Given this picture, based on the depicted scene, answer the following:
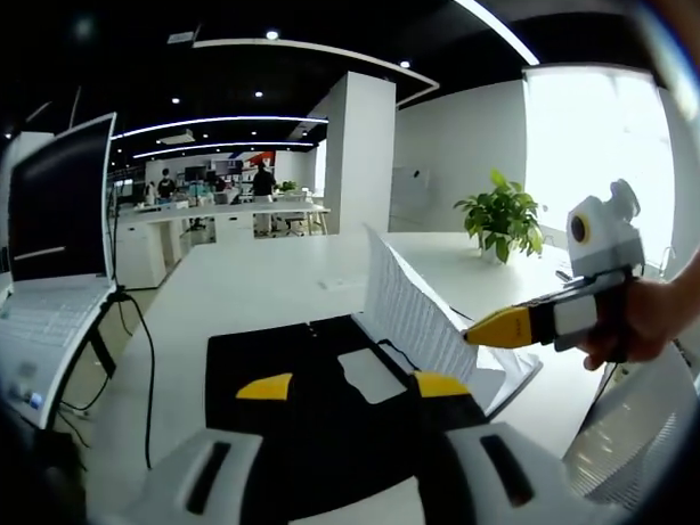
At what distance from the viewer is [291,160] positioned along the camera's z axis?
5816 millimetres

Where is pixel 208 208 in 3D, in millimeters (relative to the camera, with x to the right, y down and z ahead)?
(-1739, -661, 2529)

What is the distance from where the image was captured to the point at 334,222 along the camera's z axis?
3.119 meters

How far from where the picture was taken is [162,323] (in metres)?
0.365

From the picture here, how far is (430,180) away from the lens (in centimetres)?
328.1

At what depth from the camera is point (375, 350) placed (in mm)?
363

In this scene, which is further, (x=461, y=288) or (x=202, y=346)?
(x=461, y=288)

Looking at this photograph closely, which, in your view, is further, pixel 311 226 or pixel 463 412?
pixel 311 226

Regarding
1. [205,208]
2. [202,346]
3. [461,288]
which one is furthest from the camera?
[205,208]

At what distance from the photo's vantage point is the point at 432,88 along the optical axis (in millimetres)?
2768

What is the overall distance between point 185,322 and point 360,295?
39.3cm

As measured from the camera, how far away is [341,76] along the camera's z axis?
2884 millimetres

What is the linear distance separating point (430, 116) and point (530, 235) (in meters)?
3.228

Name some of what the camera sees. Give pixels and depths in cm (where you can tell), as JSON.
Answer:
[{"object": "potted plant", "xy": [499, 220], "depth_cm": 78.1}, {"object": "raised page", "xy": [412, 317]}]

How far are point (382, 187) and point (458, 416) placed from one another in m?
3.213

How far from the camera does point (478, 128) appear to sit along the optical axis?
2.394 m

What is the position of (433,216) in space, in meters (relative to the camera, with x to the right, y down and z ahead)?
(1.209, -0.663, 3.289)

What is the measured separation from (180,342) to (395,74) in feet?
12.355
